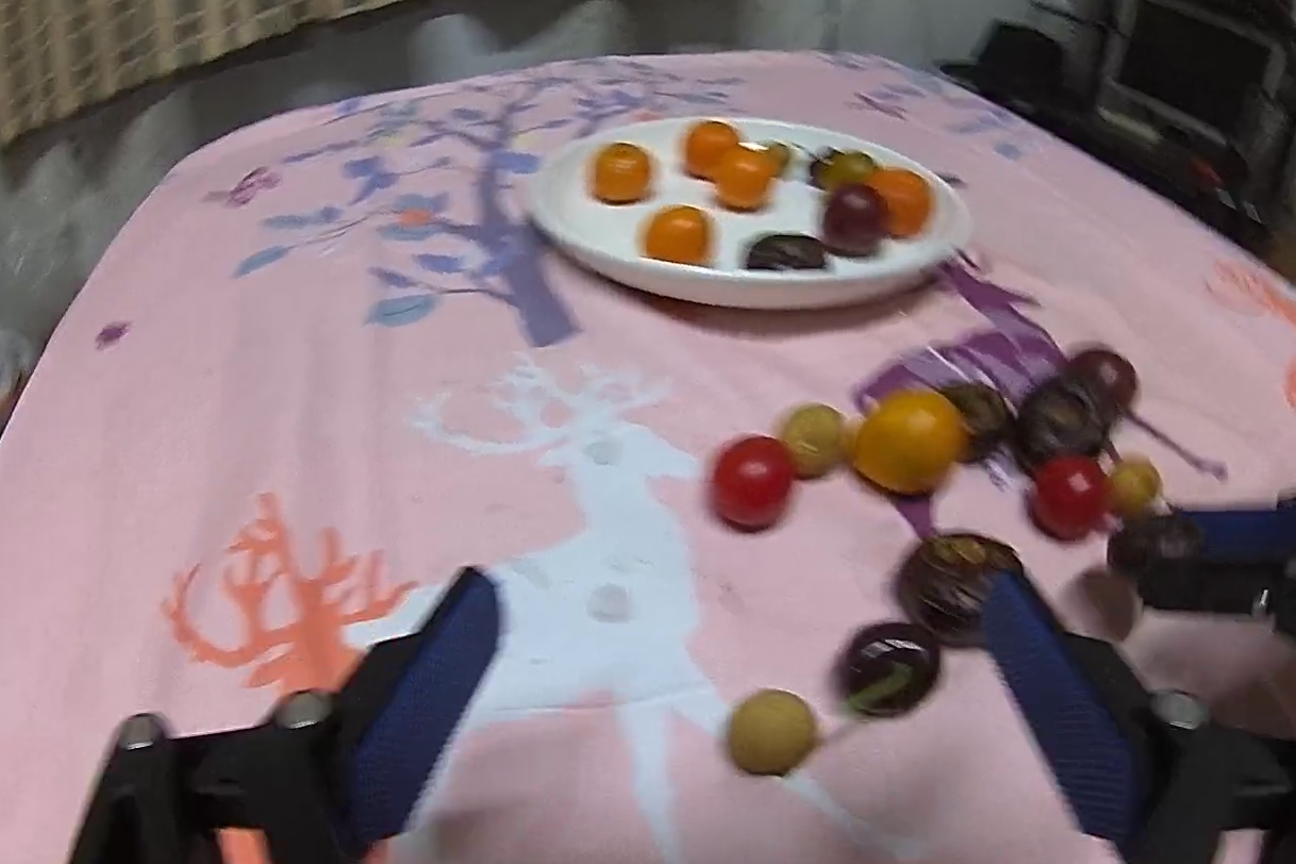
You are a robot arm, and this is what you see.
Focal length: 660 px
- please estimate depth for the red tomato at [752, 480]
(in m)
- Approx. 0.210 m.
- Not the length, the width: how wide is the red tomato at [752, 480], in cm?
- Approx. 2.8 cm.
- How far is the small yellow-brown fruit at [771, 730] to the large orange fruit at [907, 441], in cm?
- Approx. 11.2 cm.
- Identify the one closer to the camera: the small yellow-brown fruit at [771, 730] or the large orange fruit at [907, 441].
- The small yellow-brown fruit.
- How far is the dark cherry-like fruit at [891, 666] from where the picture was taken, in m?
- Approx. 0.161 m.
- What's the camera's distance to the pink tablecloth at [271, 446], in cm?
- Approx. 21.7 cm.
